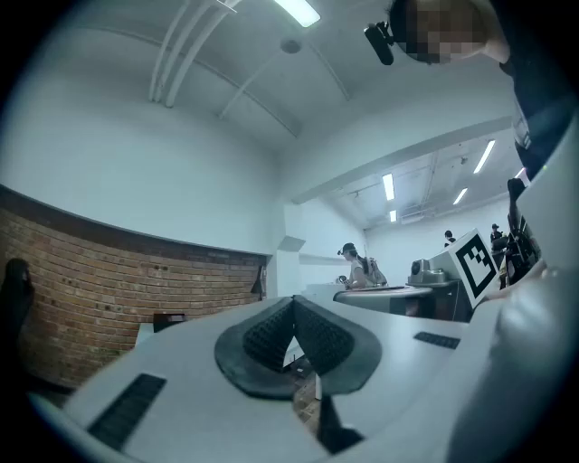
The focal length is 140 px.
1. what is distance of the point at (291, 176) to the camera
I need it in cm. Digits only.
182.5
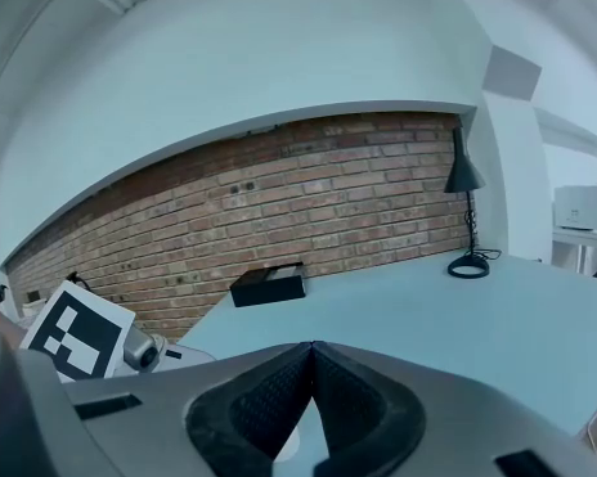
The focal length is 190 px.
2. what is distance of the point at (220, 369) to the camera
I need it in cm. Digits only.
6.5
